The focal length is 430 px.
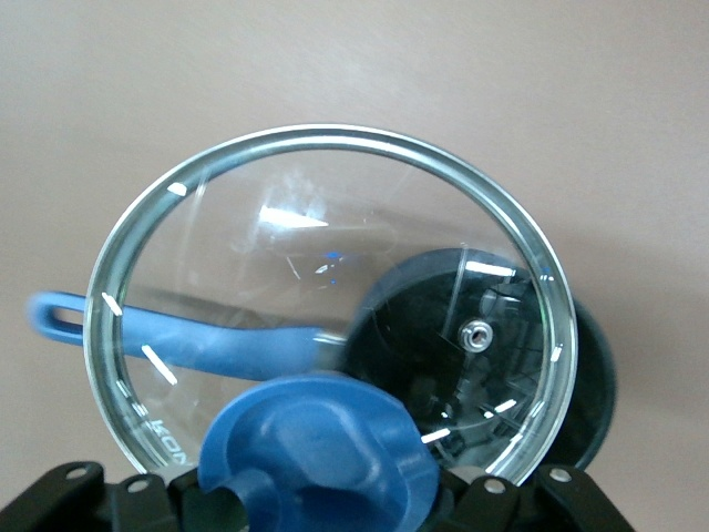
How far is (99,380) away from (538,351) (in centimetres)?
17.6

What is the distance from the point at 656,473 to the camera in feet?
1.139

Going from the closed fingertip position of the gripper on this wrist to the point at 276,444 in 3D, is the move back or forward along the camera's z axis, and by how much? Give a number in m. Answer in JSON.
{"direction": "back", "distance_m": 0.052}

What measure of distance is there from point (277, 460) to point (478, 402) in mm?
113

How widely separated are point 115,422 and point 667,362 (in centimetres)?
36.9

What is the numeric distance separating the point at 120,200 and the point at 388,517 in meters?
0.309

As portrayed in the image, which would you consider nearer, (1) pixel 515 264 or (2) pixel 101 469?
(2) pixel 101 469

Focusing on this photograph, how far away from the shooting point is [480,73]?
289 mm

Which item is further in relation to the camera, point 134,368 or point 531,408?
point 134,368

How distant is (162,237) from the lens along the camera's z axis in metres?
0.309

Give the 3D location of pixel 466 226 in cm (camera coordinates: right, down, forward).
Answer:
(7.9, -3.2, 31.1)

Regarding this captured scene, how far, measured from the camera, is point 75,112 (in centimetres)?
31.0

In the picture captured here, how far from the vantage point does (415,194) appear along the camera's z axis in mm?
303

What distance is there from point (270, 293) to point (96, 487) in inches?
8.50

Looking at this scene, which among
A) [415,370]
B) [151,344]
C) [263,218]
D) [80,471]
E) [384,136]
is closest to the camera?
[80,471]

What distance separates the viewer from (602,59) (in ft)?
0.928

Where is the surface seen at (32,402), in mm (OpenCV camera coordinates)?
(-280, 114, 367)

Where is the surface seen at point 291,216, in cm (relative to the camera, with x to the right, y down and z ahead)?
(-4.6, -3.7, 29.8)

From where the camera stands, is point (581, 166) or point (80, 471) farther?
point (581, 166)

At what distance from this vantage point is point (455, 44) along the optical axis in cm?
28.6

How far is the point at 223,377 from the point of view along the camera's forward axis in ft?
0.834

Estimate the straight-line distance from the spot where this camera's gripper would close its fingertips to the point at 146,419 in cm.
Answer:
7.3

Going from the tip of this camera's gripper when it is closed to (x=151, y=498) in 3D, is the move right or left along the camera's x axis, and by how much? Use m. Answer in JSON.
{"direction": "left", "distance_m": 0.038}

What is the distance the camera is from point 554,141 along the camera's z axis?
0.973 feet

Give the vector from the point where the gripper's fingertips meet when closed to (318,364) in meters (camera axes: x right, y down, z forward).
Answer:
(-0.014, -0.006, 0.097)

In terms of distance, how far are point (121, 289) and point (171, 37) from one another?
0.220 meters

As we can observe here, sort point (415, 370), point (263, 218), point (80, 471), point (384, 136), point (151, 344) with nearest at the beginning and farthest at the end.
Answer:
1. point (80, 471)
2. point (384, 136)
3. point (415, 370)
4. point (151, 344)
5. point (263, 218)
